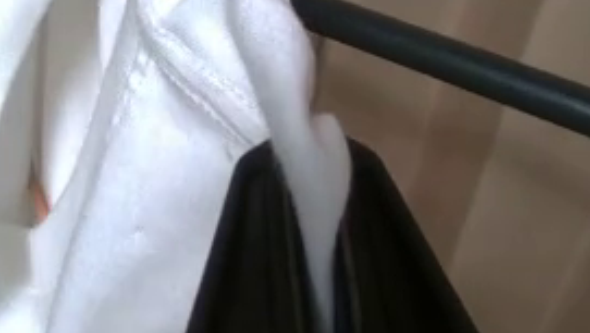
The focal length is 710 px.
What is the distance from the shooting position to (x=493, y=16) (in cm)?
62.5

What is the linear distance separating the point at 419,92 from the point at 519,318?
25.0 cm

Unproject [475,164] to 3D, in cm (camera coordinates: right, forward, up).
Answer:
(16.7, 66.4, 0.2)

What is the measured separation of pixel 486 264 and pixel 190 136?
60.2 cm

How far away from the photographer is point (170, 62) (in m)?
0.140

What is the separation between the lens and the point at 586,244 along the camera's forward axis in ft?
2.131

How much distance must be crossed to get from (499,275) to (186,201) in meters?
0.607

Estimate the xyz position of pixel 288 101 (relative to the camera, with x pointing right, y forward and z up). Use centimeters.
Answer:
(-0.1, 11.7, 1.1)

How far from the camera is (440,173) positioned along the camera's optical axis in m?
0.692

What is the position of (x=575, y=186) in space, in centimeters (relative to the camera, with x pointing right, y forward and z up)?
(24.7, 63.3, -1.7)

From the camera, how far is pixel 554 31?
0.594 m

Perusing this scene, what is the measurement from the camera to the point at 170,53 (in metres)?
0.139

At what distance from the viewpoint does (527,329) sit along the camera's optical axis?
720mm

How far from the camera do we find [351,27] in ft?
1.440

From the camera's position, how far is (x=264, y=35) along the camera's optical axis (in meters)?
0.121

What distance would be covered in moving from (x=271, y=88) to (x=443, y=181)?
0.592 meters
